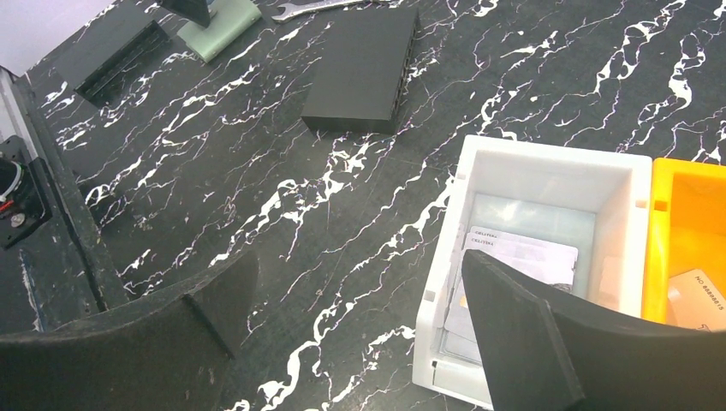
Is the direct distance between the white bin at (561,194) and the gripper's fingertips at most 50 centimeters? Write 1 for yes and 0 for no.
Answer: 1
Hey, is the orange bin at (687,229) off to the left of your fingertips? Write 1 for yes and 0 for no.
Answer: 0
